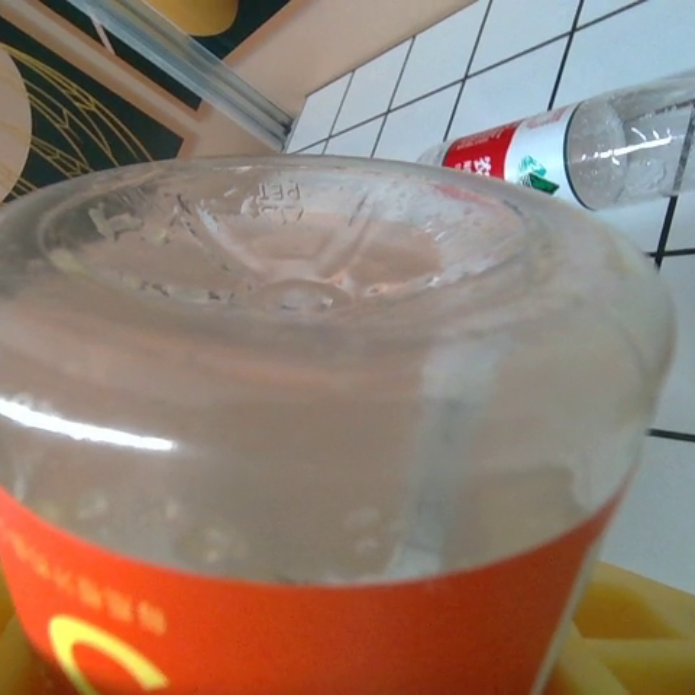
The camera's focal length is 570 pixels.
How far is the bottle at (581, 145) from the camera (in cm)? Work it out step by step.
Physical span ≈ 6.0 cm
Edge pixels: (572, 104), (595, 209)
Span in the image = √((595 - 572)² + (209 - 104)²) = 107 px
Depth = focal length × physical span / span in the image = 570 × 6.0 / 107 = 32.0 cm
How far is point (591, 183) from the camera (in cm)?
31.9
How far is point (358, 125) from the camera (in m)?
0.638
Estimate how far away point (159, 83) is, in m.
0.766
